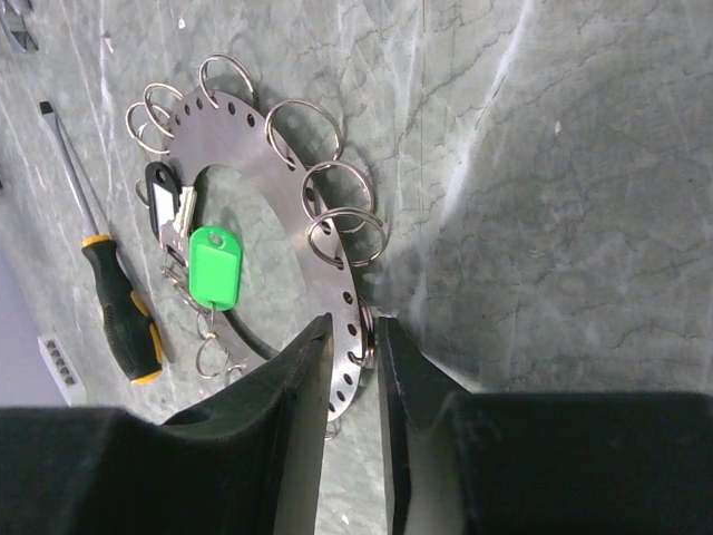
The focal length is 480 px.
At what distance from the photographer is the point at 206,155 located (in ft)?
0.62

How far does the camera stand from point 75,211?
390 mm

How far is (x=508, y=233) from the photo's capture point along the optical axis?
11.1 centimetres

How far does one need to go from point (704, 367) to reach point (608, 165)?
0.141 feet

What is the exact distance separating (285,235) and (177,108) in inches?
2.81

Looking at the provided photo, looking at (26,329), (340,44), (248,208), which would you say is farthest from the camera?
(26,329)

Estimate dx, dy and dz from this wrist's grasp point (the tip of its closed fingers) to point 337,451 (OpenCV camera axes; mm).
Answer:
(-8, 62, 60)

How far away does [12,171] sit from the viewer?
1.719 feet

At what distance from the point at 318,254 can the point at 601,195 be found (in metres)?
0.09

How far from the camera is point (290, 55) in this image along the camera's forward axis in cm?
14.5

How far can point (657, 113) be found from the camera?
8.1 centimetres

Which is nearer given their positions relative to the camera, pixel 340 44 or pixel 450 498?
pixel 450 498

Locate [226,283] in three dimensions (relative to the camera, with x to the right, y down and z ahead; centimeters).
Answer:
(-5.7, 0.7, 21.6)

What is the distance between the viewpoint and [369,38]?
12.1 centimetres

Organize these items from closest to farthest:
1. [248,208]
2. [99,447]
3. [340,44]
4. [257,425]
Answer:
[99,447], [257,425], [340,44], [248,208]

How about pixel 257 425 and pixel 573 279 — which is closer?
pixel 257 425

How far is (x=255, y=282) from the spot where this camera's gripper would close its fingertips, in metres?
0.07

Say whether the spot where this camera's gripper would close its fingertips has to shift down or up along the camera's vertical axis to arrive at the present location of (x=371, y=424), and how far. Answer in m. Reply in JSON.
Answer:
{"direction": "down", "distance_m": 0.041}

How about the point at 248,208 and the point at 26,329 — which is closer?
the point at 248,208

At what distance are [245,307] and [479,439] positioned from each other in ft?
0.66

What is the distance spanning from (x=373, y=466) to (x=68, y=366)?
0.65m

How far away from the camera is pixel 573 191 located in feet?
0.32

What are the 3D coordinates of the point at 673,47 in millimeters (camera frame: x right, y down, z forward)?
(52, -36, 77)

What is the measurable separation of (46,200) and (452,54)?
0.46m

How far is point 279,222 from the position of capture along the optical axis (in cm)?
18.0

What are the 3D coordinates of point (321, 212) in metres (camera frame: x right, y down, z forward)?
(-0.011, -0.017, 0.147)

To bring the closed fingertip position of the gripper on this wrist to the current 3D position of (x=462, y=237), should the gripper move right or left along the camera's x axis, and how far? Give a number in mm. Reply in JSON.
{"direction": "right", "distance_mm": 27}
